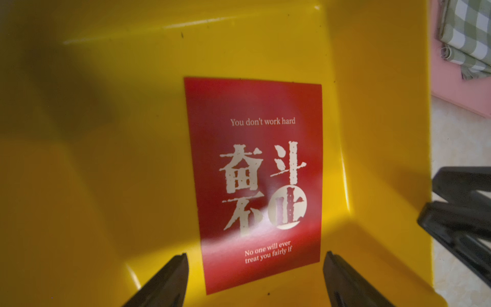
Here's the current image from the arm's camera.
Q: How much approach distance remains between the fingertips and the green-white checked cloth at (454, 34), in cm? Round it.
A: 24 cm
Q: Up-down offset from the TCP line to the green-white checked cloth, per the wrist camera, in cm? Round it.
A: 13 cm up
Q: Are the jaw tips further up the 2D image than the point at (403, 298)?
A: yes
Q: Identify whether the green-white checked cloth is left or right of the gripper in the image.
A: right
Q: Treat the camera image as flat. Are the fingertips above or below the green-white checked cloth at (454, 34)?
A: below
